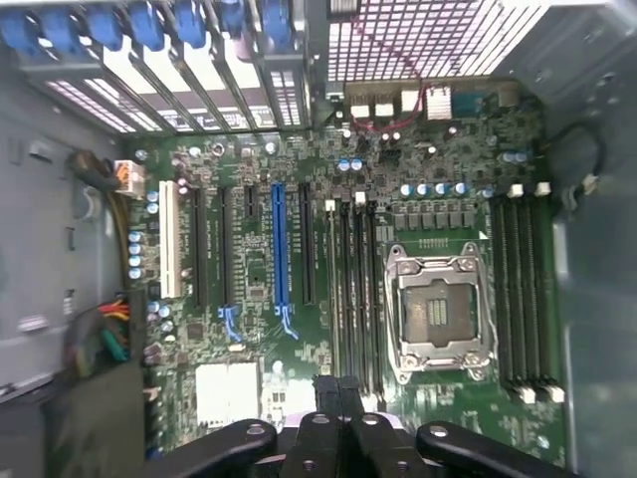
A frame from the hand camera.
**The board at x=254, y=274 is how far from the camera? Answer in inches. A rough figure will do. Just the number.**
12

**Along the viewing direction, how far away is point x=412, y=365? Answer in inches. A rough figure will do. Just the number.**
11

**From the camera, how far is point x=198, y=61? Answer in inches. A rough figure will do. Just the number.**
8

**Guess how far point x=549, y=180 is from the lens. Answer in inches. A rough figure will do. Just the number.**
12

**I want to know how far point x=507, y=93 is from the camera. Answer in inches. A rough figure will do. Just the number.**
11

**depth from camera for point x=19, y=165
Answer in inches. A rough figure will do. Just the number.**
8

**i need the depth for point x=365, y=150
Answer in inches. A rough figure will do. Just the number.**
12

